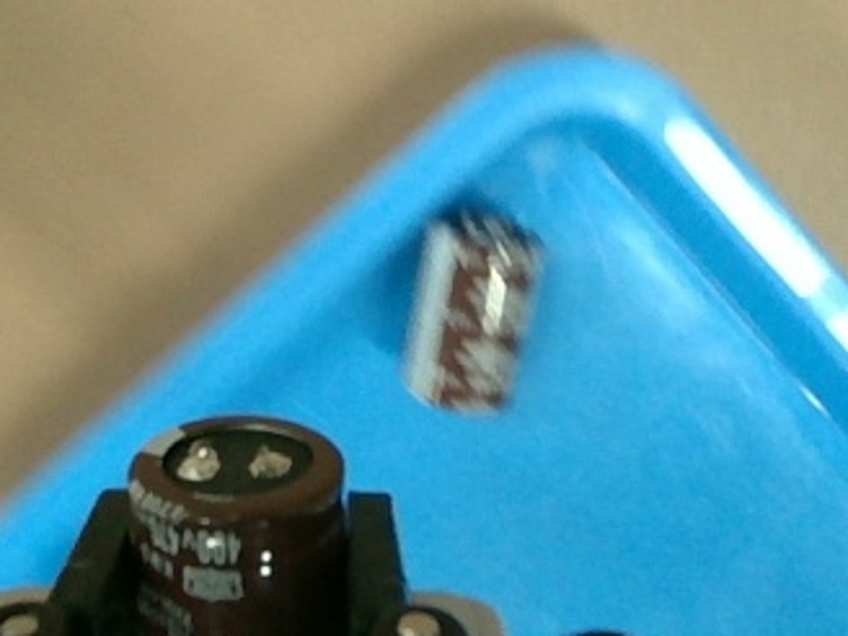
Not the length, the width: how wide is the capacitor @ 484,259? I'd estimate 2.9 centimetres.
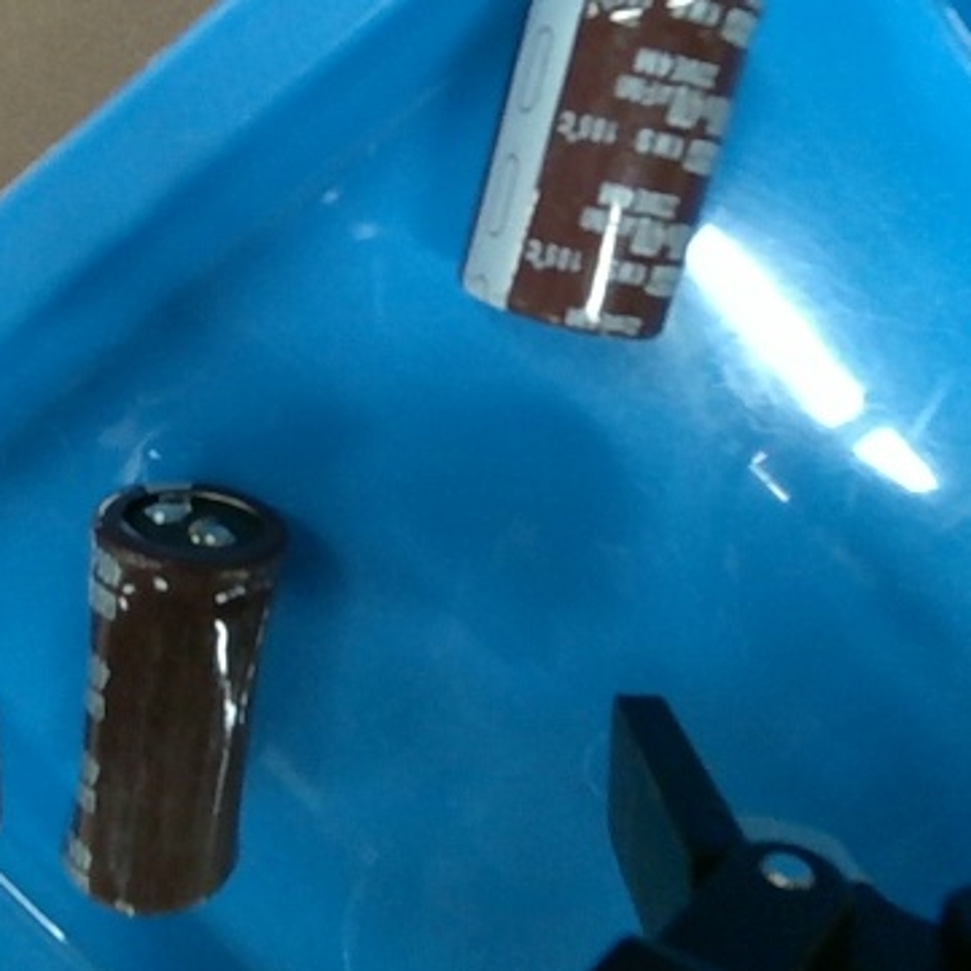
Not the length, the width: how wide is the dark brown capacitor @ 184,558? I'd estimate 2.4 centimetres.
